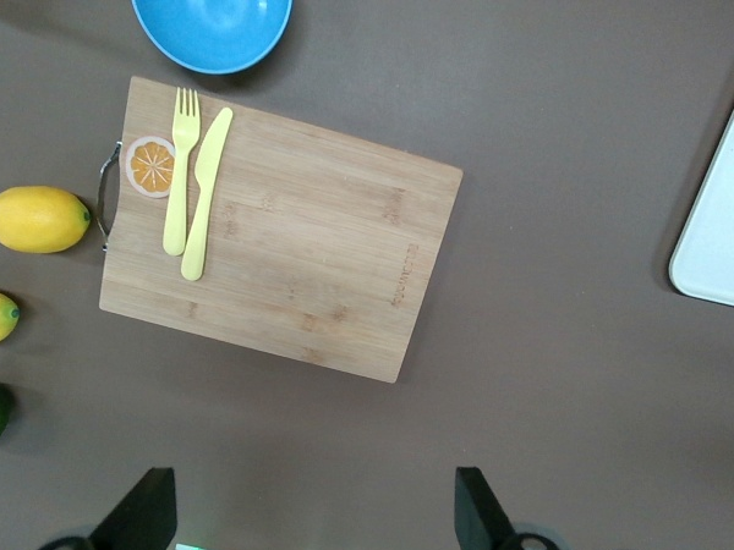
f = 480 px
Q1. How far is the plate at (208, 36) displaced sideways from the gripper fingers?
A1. left: 11.6 cm

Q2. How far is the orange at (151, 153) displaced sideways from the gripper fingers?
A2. left: 17.8 cm

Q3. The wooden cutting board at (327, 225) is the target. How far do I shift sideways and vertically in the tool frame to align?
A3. left: 0.9 cm; up: 10.8 cm

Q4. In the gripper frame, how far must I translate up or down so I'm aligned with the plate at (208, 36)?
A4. up: 27.7 cm

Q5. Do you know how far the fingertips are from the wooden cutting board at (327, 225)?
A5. approximately 34.0 cm

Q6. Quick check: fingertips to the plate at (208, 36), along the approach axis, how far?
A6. approximately 28.9 cm

